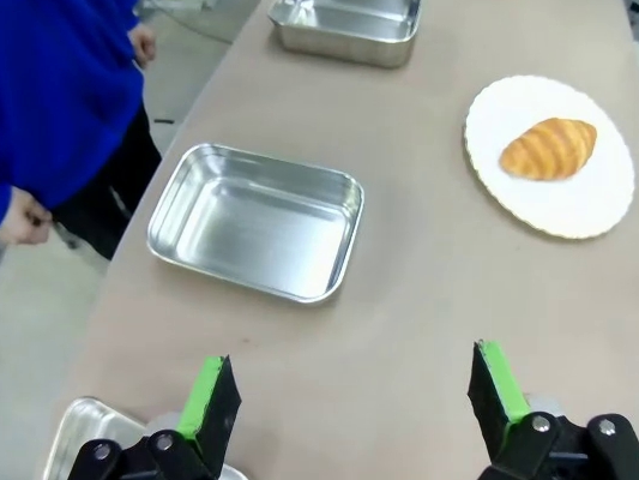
farther object (the croissant at (547, 148) | the spot at (20, 359)):
spot at (20, 359)
farther object (the spot at (616, 460) | the spot at (542, 299)):
spot at (542, 299)
farther object (the spot at (432, 402) | the spot at (68, 24)):
spot at (68, 24)
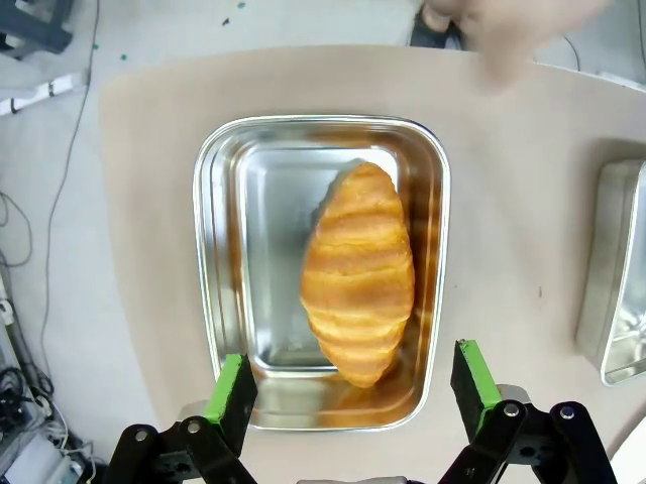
farther object (the spot at (221, 37) | the bread at (357, 273)):
spot at (221, 37)
farther object (the spot at (29, 252) | the container at (218, 252)):
spot at (29, 252)
farther object (the spot at (67, 74) | the spot at (526, 266)):
spot at (67, 74)
